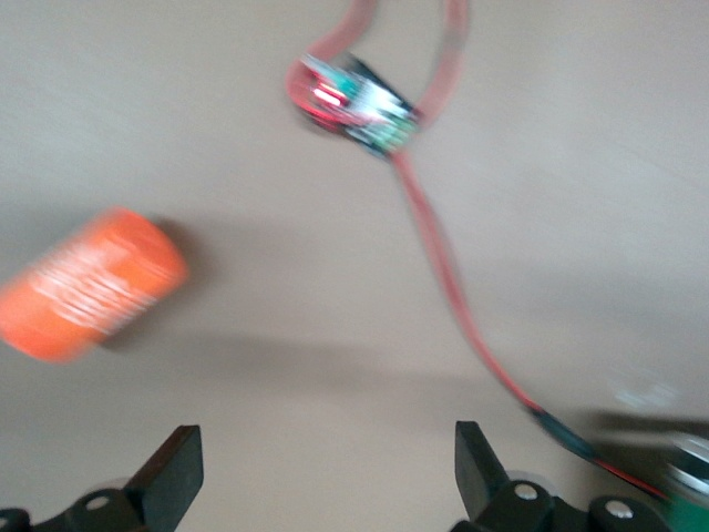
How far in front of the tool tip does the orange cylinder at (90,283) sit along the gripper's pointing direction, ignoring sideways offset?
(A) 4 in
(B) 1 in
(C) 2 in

C

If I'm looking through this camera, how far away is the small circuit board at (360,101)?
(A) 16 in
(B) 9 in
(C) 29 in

B

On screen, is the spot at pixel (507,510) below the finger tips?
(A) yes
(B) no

A

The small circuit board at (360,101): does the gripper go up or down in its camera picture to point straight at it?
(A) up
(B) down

A

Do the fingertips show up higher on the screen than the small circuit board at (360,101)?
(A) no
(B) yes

A

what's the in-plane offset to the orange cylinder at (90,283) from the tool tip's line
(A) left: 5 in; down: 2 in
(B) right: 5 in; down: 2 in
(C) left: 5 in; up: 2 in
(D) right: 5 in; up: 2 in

C

